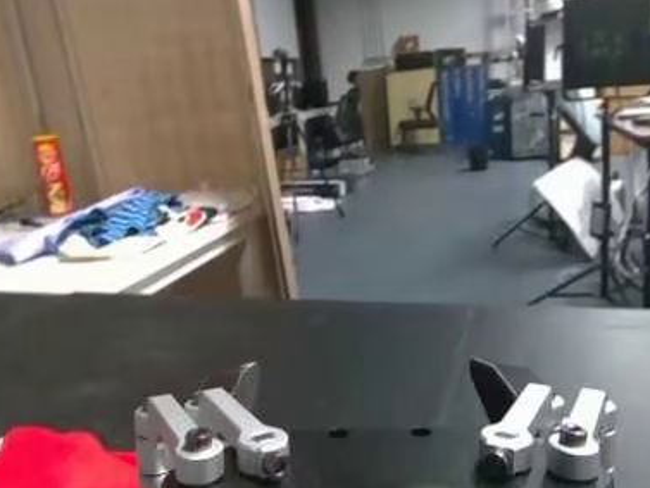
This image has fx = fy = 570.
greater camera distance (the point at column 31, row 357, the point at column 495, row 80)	the point at column 495, row 80
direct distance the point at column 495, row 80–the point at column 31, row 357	271 inches
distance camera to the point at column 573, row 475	6 inches
